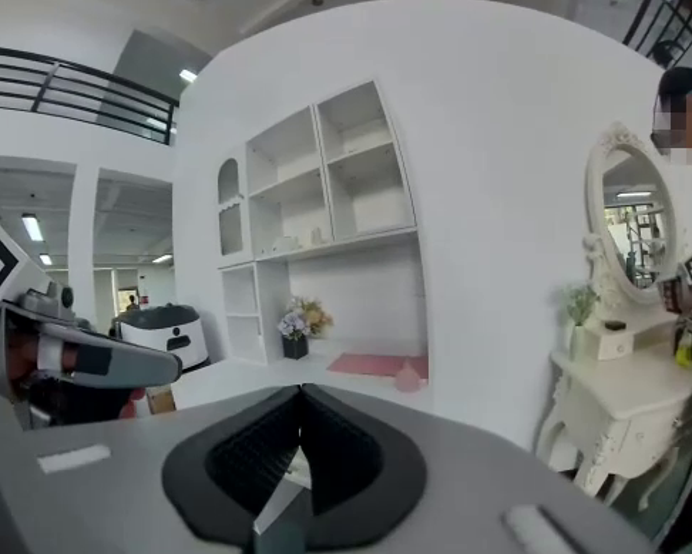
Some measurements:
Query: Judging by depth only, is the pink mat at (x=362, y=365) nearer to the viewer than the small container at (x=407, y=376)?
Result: No
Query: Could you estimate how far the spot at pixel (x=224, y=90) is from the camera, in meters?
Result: 1.274 meters
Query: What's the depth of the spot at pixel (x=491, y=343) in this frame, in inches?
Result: 31.8 inches
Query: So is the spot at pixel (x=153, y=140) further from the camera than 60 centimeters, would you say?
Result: Yes
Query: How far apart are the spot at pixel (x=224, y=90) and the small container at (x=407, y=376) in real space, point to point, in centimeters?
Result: 228.7 centimeters
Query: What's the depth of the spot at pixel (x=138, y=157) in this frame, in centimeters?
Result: 127.6 centimeters
